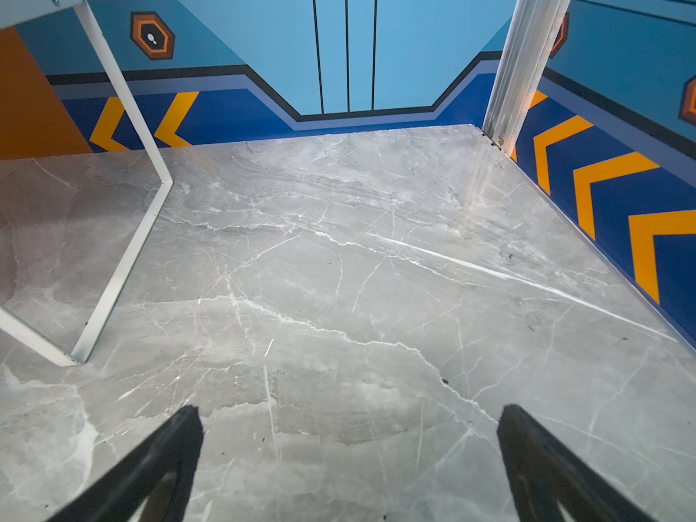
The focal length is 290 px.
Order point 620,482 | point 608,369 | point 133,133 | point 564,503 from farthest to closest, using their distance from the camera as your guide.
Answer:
point 133,133 > point 608,369 > point 620,482 > point 564,503

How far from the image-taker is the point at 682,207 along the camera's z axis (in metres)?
0.241

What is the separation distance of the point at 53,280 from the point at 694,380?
18.24 inches

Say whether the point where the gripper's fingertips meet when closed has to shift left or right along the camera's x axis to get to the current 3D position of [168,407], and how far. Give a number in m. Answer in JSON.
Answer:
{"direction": "left", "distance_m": 0.107}

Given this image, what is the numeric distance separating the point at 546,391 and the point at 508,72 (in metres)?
0.391

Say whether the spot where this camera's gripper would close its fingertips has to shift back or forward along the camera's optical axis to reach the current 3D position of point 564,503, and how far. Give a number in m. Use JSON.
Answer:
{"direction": "back", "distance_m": 0.027}

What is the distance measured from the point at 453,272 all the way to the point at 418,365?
84 mm

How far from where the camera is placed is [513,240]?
263 mm

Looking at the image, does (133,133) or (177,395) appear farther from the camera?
(133,133)

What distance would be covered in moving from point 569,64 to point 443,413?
39.3 centimetres

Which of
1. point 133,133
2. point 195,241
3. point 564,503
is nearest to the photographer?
point 564,503

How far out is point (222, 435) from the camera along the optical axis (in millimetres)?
168

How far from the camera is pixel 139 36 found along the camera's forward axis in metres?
0.333

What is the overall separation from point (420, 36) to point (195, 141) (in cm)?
33.3

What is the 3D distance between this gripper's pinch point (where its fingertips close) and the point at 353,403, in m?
0.088

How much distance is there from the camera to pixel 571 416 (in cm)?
16.9

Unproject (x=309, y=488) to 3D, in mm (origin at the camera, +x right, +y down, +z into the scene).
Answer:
(-19, 108, 152)

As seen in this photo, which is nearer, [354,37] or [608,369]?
[608,369]

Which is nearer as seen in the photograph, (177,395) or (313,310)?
(177,395)

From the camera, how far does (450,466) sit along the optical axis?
156 mm

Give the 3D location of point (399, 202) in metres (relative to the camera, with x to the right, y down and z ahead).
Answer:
(0.054, -0.057, 0.303)

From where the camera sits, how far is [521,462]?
84mm

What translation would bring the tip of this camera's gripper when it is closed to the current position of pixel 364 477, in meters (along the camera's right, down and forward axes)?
(0.008, 0.057, 0.059)

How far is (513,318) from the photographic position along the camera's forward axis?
0.695 feet

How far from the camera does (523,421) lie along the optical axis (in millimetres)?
85

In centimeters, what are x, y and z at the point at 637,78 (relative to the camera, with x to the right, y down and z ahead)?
(27.0, -15.9, 26.2)

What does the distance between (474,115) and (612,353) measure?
36.9 centimetres
